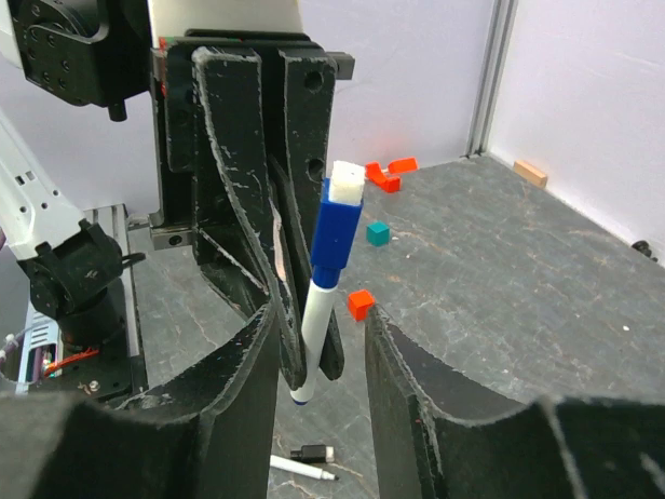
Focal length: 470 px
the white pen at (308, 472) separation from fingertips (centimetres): 32.3
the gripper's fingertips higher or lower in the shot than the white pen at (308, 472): higher
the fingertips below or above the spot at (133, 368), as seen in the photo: above
